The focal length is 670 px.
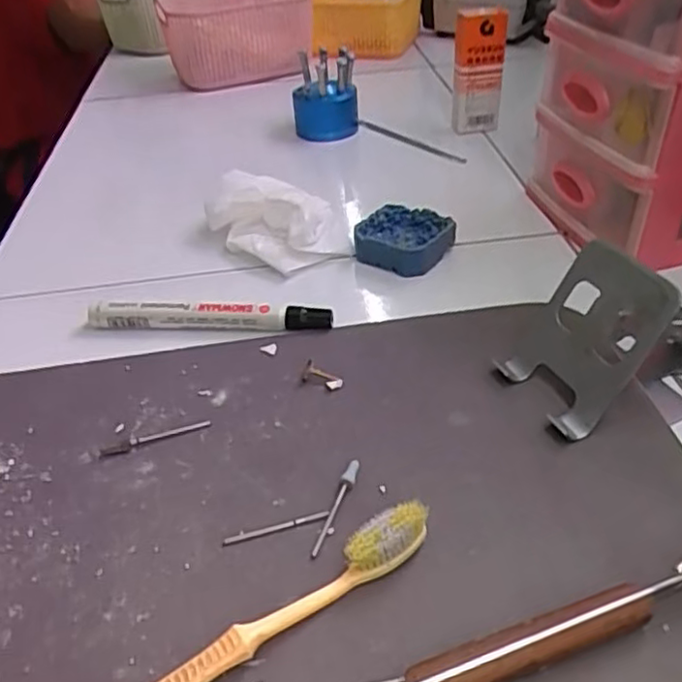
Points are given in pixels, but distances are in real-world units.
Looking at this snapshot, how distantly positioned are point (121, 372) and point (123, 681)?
17.3 centimetres

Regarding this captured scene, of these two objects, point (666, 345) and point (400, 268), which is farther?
point (400, 268)

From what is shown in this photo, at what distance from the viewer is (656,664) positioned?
0.23 metres

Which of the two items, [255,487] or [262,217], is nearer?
[255,487]

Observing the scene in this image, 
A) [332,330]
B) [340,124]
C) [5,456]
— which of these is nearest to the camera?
[5,456]

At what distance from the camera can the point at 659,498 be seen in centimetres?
27.8

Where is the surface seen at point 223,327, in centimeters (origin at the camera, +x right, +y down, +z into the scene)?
(-6.8, -0.8, 38.9)

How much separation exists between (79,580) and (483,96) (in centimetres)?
48.7

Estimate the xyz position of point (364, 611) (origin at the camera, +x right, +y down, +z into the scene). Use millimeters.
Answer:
(9, 100, 248)

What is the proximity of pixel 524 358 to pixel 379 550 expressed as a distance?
0.14 m

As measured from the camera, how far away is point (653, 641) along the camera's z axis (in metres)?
0.23

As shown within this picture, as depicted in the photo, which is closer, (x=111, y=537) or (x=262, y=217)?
(x=111, y=537)

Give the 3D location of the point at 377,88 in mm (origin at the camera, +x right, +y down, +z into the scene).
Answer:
(39, -271, 722)

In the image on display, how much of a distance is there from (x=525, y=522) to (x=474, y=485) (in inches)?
1.04

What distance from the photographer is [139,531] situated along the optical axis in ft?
0.92

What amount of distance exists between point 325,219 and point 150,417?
18.1cm

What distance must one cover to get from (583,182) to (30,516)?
369 mm

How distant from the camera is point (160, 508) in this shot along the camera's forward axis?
0.954ft

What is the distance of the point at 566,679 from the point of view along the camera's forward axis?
0.739ft

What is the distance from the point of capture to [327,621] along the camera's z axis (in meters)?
0.24

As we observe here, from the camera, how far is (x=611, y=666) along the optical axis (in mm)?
228

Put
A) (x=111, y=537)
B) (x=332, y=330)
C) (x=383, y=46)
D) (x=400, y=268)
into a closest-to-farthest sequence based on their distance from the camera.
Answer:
(x=111, y=537) → (x=332, y=330) → (x=400, y=268) → (x=383, y=46)

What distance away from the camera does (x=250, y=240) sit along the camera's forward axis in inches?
17.95
